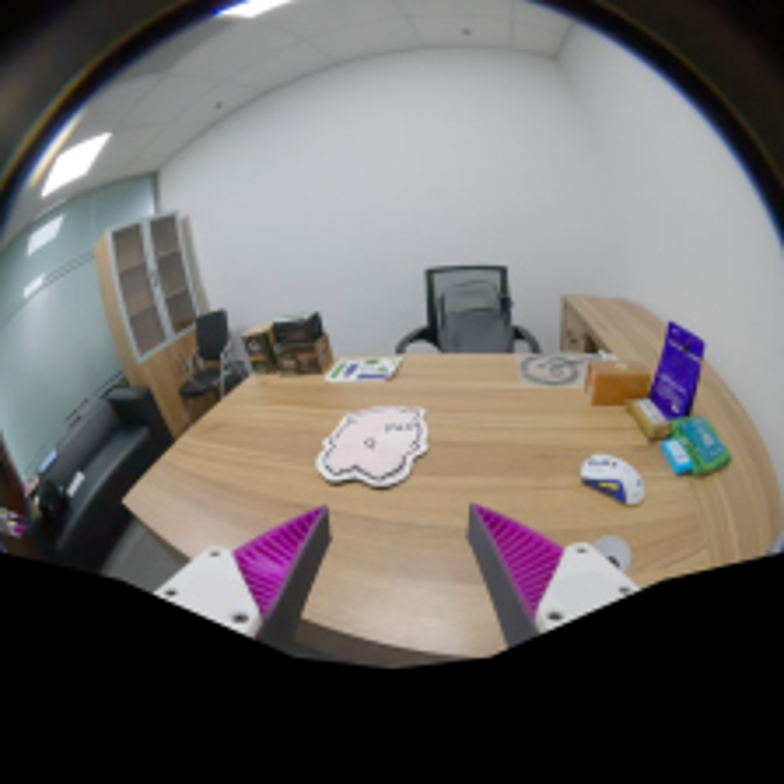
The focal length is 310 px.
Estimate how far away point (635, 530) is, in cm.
28.2
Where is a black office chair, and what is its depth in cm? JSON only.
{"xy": [467, 309], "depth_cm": 133.8}
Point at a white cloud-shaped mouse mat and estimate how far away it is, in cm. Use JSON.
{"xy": [372, 442], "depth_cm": 55.9}
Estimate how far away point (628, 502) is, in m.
0.318
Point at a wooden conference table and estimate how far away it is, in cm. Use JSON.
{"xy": [421, 526], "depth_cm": 38.5}
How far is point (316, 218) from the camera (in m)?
1.779
